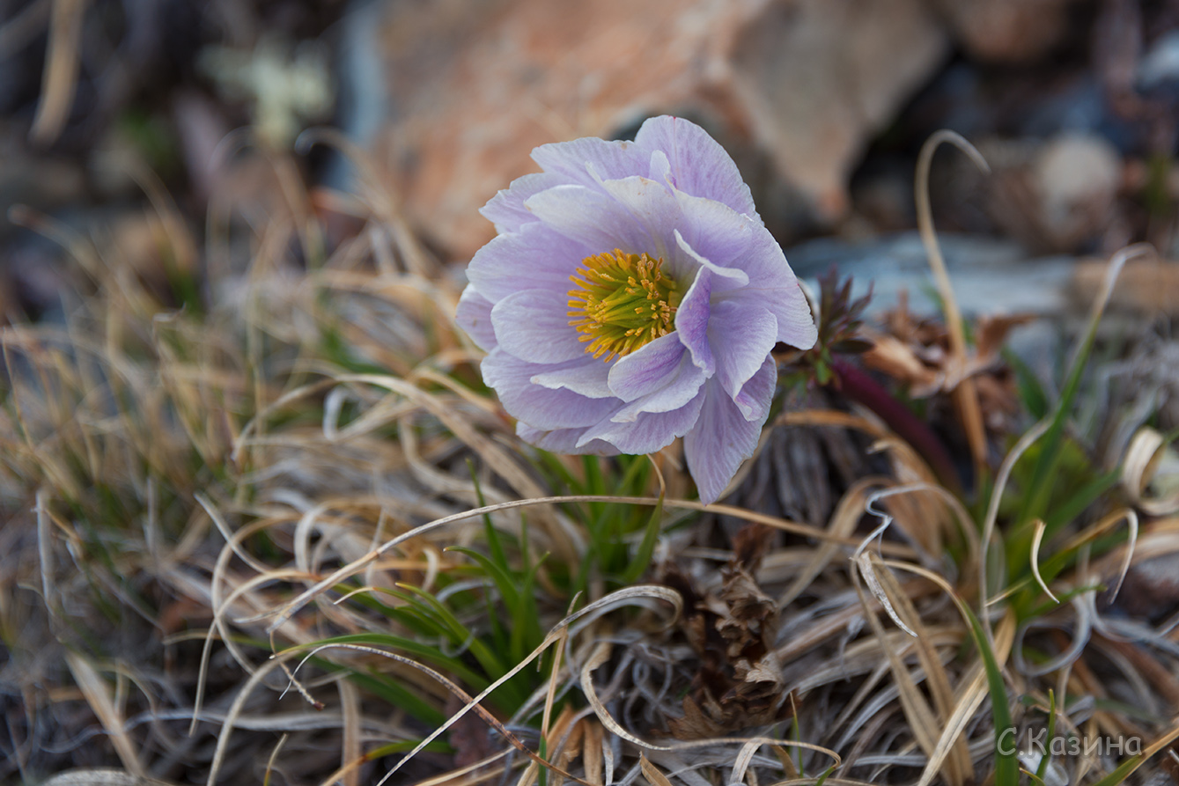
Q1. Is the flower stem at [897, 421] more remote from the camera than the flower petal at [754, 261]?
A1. yes

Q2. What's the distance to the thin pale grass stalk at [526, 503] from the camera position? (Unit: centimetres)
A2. 12.0 cm

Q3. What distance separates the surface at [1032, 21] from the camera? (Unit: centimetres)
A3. 21.8 cm

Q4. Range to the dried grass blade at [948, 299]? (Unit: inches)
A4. 5.9 in

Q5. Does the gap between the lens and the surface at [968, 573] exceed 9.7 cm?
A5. yes

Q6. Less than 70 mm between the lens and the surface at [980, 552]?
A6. no

